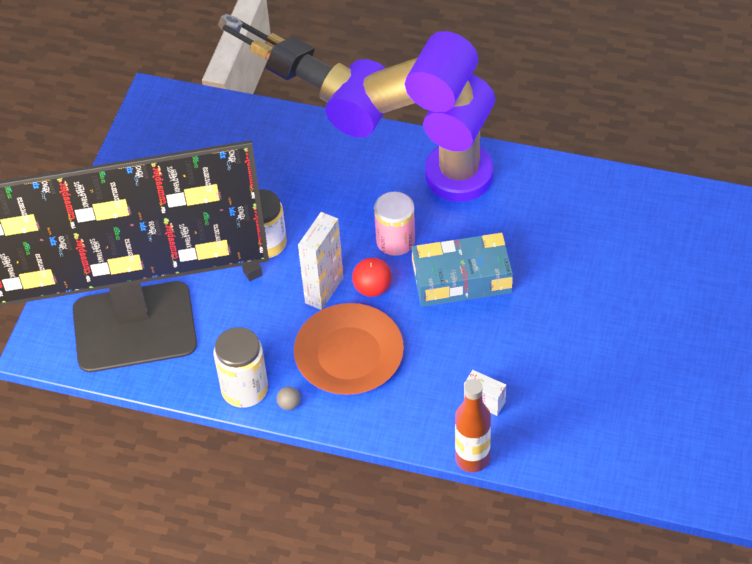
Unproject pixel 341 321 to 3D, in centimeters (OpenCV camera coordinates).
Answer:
(-6.4, 7.2, 323.4)

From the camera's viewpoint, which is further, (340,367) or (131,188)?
(340,367)

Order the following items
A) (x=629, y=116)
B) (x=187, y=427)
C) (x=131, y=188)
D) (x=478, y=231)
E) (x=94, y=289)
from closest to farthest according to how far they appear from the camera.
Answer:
(x=131, y=188) → (x=94, y=289) → (x=478, y=231) → (x=187, y=427) → (x=629, y=116)

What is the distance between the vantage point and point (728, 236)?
130.92 inches

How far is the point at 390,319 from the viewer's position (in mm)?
3217

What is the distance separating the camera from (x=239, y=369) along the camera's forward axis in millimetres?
3040

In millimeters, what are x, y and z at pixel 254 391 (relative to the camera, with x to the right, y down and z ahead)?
(-215, 193, 3104)

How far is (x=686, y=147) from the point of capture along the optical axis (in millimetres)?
4618

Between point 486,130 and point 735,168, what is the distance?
0.660 metres

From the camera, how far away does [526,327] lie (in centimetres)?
322.1

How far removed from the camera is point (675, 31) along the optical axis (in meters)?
4.864

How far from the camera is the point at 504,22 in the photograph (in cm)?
490.9

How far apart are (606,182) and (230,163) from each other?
0.847m

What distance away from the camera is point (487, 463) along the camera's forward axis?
305.2 cm

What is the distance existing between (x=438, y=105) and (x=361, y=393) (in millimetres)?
544

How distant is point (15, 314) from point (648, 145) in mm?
1696

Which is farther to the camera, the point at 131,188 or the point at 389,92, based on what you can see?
the point at 389,92
